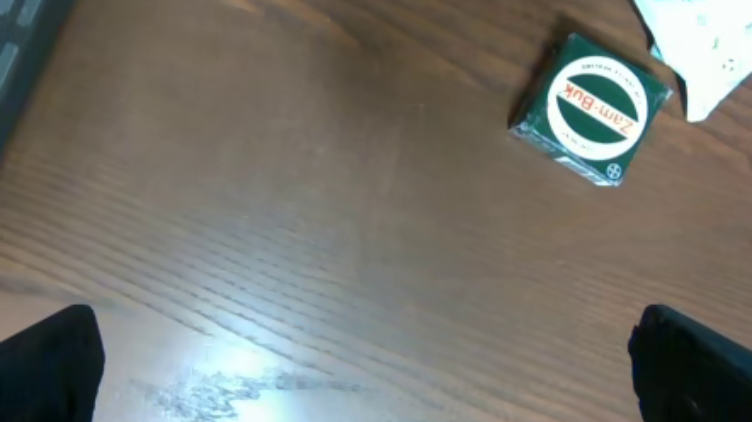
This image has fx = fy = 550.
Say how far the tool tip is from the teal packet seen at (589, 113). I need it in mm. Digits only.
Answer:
241
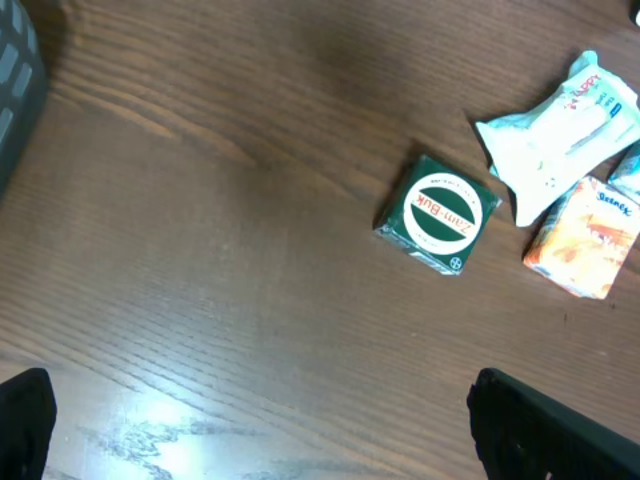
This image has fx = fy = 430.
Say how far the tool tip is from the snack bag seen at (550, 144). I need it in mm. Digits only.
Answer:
309
